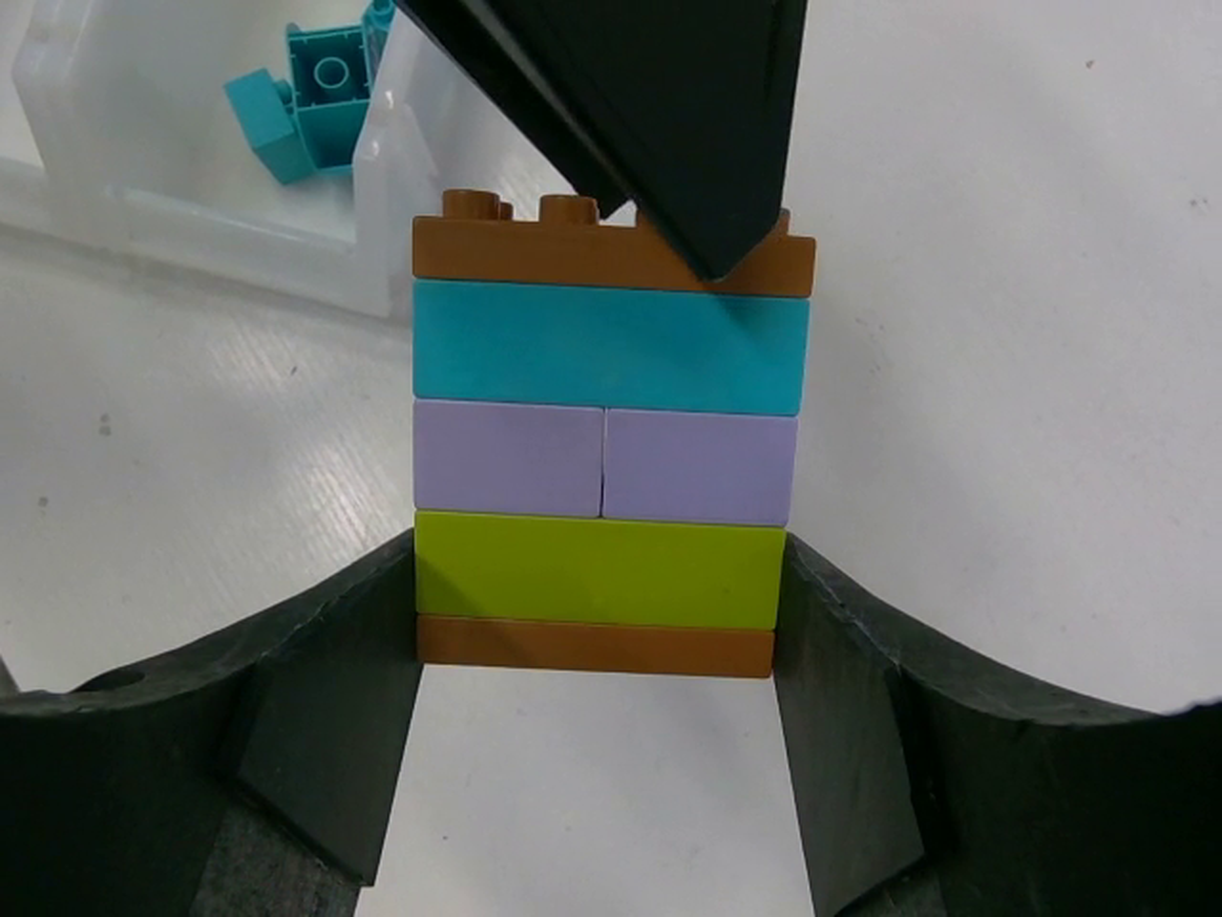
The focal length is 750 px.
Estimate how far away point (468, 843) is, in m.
0.301
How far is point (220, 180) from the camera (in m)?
0.326
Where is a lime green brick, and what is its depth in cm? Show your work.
Location: (527, 568)
Edges: (416, 563), (777, 579)
Span in pixels = sqrt((777 - 416)^2 + (579 - 563)^2) = 361 px
Real span: about 5.9 cm
Depth = focal length * real span / span in pixels = 750 * 5.9 / 361 = 12.3 cm
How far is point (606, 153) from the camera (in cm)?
7.9
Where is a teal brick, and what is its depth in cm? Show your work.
Location: (493, 342)
Edges: (414, 338), (805, 357)
Span in pixels = sqrt((805 - 414)^2 + (357 - 338)^2) = 391 px
Real span: about 5.9 cm
Depth = focal length * real span / span in pixels = 750 * 5.9 / 391 = 11.3 cm
